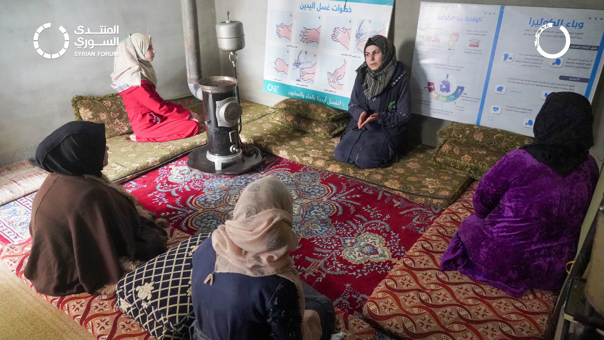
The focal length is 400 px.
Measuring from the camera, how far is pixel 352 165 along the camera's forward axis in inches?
146

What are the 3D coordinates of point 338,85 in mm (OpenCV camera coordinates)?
(388, -912, 4348)

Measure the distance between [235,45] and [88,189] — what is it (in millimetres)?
2024

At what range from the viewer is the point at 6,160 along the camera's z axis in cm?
382

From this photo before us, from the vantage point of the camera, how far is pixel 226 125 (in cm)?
352

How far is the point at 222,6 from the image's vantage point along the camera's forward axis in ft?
17.0

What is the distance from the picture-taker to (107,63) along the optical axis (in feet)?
14.1

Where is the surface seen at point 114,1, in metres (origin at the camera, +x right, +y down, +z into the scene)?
(-1.93, -1.74, 4.18)

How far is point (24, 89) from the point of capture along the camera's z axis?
3.76 meters

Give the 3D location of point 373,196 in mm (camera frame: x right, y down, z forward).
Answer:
(585, 216, 3291)

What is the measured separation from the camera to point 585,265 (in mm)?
1320

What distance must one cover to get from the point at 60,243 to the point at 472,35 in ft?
11.2

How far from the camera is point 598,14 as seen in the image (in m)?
2.94

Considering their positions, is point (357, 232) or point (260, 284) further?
point (357, 232)

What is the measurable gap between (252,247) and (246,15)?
429 centimetres

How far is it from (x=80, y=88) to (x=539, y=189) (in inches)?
165

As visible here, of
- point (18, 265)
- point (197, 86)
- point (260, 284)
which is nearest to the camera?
point (260, 284)

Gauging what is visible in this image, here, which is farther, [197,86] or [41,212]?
[197,86]

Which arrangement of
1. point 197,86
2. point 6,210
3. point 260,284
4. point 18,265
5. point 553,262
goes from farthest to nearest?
point 197,86
point 6,210
point 18,265
point 553,262
point 260,284

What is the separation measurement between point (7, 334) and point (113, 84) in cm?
266

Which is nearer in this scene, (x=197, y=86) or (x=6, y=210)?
(x=6, y=210)

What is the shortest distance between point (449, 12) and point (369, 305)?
2698 millimetres

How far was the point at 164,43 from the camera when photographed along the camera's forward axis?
477cm
